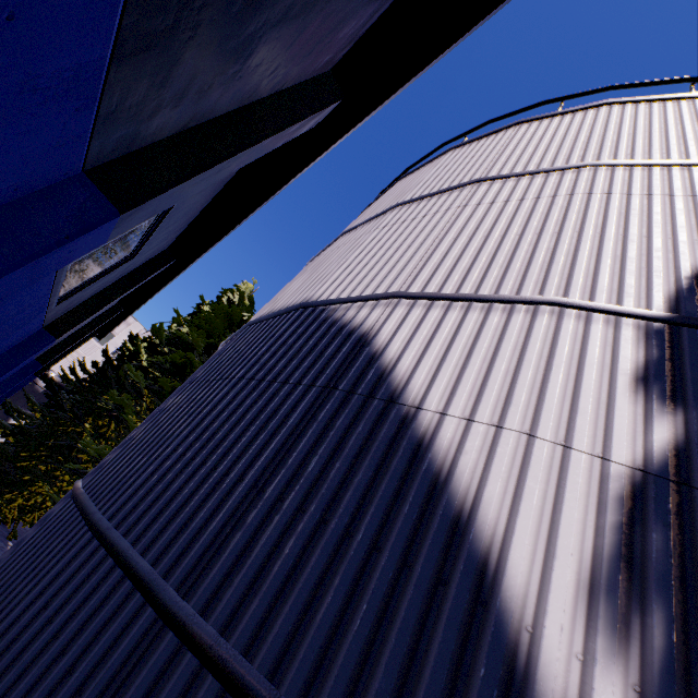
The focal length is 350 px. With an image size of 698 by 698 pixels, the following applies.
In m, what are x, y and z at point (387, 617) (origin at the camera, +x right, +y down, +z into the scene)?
(0.18, 1.27, 1.65)

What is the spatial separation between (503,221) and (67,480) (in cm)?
1628

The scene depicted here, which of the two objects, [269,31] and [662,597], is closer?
[662,597]

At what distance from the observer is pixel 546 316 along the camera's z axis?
111 inches

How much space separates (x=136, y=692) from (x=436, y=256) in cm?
422

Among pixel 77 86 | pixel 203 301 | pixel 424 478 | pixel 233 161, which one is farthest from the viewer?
pixel 203 301

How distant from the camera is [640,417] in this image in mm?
2080

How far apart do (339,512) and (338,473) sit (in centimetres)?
26

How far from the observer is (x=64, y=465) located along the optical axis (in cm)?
1176

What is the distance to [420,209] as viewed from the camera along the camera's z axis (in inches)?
224

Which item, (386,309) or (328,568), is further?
(386,309)

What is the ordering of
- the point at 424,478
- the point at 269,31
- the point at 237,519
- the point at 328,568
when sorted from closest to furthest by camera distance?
1. the point at 328,568
2. the point at 424,478
3. the point at 237,519
4. the point at 269,31

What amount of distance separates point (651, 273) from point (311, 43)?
4919mm

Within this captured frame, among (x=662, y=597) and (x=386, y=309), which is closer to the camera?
(x=662, y=597)

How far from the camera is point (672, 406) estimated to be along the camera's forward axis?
2.09 meters

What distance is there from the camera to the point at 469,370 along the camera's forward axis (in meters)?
2.64

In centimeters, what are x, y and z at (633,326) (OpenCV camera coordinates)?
(210, -17, 258)

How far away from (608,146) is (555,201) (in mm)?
1827

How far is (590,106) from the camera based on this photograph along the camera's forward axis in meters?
6.47

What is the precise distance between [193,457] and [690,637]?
10.6 ft

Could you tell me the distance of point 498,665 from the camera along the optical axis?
4.71 ft

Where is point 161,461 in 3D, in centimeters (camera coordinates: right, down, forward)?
(-175, 105, 326)

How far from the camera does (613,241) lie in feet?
11.1
